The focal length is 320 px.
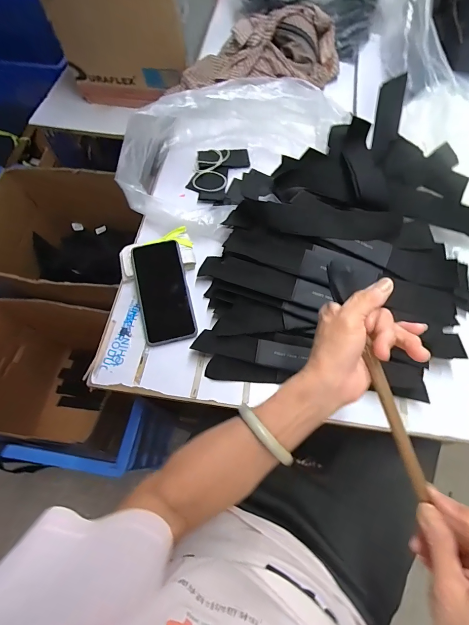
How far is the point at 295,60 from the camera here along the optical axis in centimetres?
71.6

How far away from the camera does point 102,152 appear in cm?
98.9

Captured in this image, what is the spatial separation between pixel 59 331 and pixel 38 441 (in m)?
0.45

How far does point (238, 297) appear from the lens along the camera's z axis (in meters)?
0.48

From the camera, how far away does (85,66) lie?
2.525 feet

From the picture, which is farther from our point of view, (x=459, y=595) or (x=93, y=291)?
(x=93, y=291)

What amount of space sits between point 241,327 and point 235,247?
120 mm

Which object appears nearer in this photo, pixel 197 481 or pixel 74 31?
pixel 197 481

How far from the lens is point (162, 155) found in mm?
668

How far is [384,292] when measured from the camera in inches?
11.59

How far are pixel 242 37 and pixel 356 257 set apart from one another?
0.67 meters

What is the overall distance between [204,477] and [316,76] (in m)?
0.86

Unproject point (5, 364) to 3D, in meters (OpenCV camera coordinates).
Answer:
(-0.659, 0.149, 0.934)

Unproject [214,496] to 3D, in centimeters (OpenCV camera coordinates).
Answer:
(-1.8, 17.0, 30.0)

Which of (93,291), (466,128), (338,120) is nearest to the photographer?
(466,128)

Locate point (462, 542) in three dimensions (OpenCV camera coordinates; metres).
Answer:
(0.190, 0.192, 0.271)

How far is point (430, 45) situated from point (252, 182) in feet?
1.17

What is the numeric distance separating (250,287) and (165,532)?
0.30m

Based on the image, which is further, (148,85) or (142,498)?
(148,85)

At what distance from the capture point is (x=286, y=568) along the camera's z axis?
0.36m

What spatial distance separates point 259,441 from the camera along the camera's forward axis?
0.29 metres

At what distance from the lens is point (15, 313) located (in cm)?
87.9

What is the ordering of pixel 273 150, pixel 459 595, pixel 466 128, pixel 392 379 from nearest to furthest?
pixel 459 595 < pixel 392 379 < pixel 466 128 < pixel 273 150
